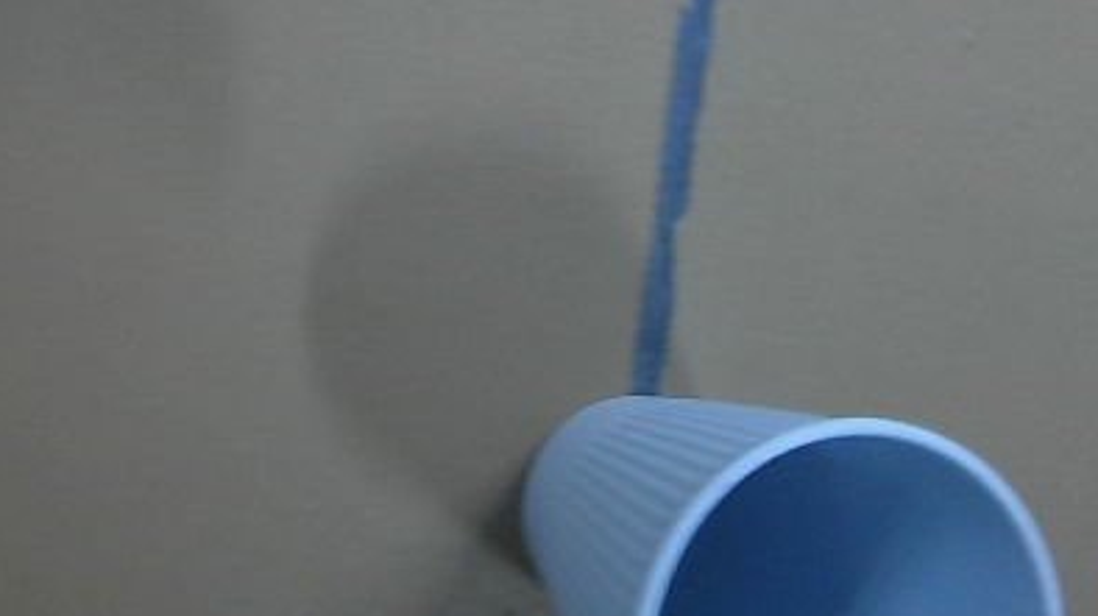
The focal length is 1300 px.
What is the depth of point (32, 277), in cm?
29.4
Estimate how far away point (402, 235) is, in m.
0.315
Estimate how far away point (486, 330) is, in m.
0.319
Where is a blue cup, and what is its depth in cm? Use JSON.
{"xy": [597, 556], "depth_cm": 24.6}
